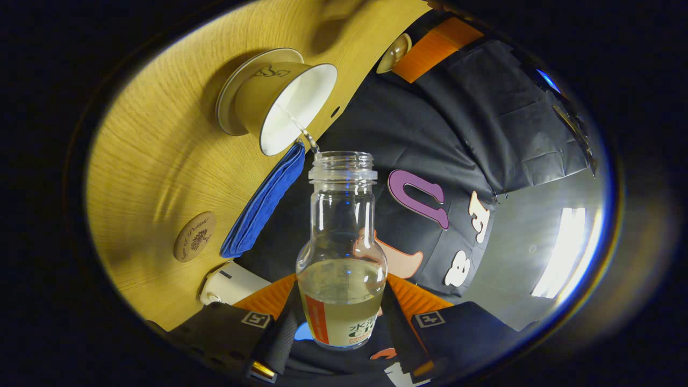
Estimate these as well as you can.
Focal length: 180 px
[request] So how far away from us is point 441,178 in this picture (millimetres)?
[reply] 815
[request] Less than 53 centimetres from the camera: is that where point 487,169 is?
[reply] no
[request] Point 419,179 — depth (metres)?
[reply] 0.754
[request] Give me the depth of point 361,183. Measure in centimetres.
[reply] 9.3
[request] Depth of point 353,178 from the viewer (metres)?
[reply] 0.091
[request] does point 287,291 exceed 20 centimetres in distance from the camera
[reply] no
